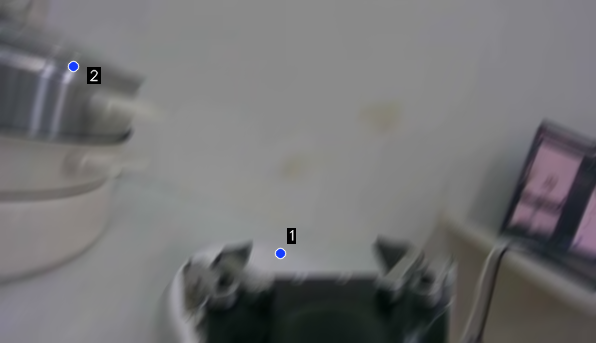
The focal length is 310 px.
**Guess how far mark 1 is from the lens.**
52.4 centimetres

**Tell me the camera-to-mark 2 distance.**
27.0 centimetres

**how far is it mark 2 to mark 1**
38.0 centimetres

